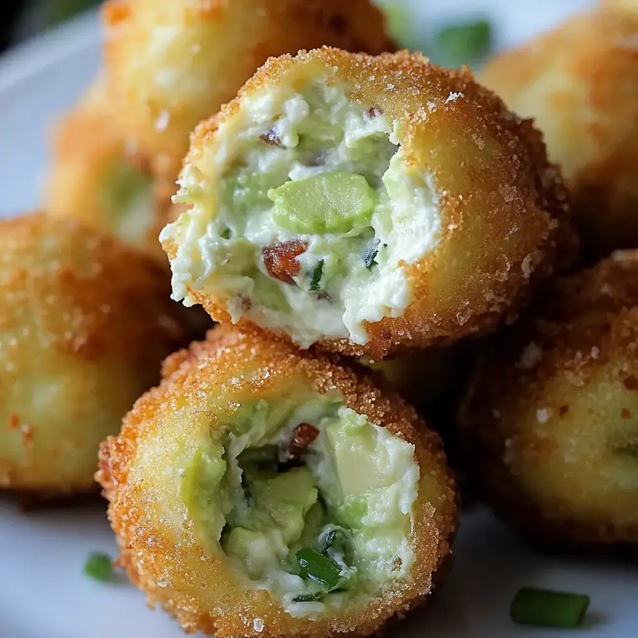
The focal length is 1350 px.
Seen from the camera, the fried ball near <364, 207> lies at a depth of 0.157 metres.
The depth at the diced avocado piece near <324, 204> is 0.158 metres.
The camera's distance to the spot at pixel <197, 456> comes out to 0.155 metres.
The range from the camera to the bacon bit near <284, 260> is 0.159 metres.
